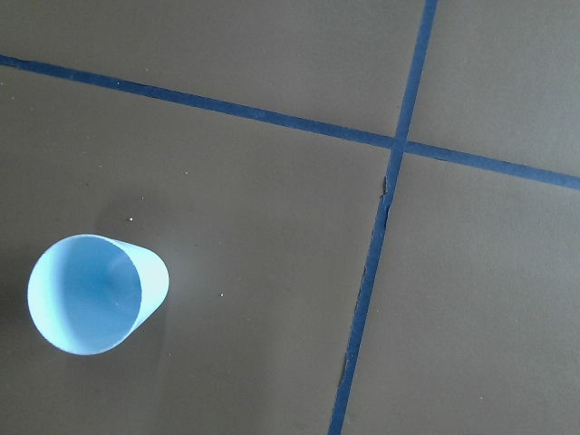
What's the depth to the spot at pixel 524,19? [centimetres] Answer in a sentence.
It's 34.6 cm away.
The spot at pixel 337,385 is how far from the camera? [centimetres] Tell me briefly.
Estimated at 34.0 cm.
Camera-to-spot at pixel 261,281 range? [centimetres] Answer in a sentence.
I'd say 34.6 cm.
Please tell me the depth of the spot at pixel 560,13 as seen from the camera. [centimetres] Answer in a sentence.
Its depth is about 34.5 cm.
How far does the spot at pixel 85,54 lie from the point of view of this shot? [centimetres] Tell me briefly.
36.0 cm.
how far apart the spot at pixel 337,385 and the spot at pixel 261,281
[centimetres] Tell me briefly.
Around 10.4 cm.
